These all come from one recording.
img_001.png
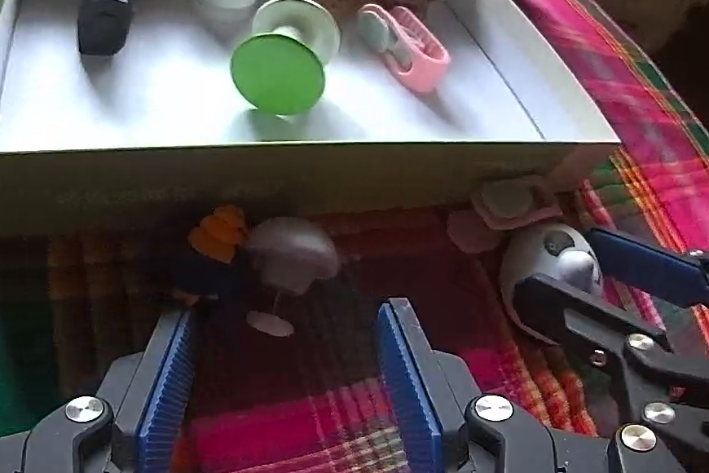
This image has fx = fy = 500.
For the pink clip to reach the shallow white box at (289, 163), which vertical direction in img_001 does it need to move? down
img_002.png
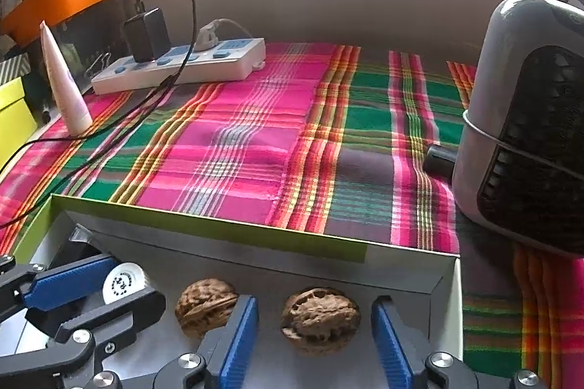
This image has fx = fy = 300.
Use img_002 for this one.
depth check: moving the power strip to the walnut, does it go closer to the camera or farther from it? closer
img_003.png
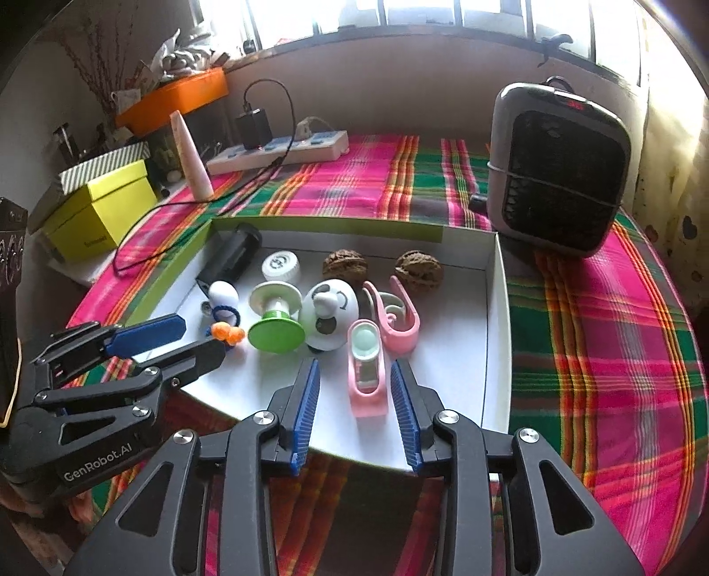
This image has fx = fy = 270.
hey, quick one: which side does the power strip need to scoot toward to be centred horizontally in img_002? right
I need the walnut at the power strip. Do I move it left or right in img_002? left
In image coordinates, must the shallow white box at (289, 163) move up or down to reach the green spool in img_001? up
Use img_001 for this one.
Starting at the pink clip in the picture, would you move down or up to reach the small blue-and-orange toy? down
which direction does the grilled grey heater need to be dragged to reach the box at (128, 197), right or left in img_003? left
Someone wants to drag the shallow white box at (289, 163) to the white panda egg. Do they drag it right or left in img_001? right
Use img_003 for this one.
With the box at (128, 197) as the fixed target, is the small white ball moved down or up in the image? up
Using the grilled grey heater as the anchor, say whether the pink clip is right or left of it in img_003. left
